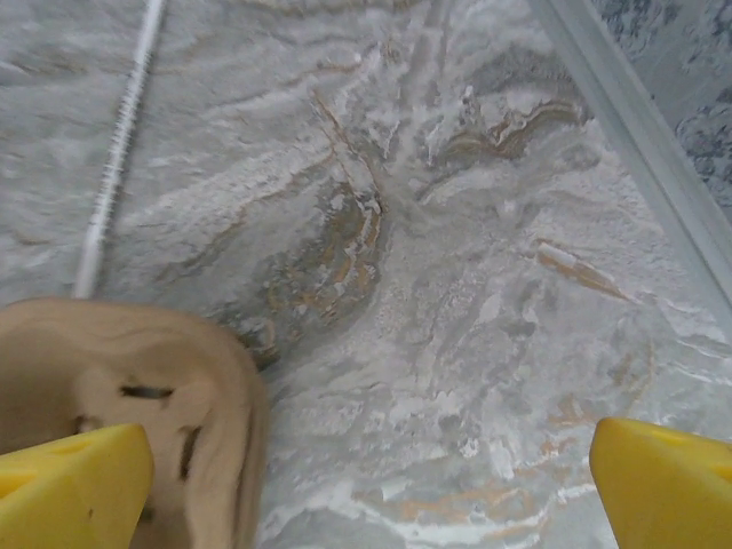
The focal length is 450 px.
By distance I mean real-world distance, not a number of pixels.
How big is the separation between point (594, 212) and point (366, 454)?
0.544ft

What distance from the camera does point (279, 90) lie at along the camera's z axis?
0.236 metres

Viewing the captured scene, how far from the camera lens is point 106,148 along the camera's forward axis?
0.732ft

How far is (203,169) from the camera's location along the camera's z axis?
8.78 inches

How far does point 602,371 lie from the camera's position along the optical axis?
8.23 inches

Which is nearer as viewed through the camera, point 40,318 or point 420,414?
point 40,318

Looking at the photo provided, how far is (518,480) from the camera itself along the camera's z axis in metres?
0.196

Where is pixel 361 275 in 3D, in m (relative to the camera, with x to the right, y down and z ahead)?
(-0.003, 0.000, 0.215)

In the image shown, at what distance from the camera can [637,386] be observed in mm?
208

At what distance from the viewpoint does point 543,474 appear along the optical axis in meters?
0.197

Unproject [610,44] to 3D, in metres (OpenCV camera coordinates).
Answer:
(0.149, -0.142, 0.271)

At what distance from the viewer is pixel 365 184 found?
226 mm

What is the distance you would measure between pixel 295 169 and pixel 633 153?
184 millimetres

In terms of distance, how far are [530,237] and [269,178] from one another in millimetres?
134

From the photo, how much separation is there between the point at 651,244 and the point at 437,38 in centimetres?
16.0

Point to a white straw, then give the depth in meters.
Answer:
(114,160), 0.222 meters

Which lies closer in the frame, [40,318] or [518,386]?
[40,318]

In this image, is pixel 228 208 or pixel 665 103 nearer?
pixel 228 208
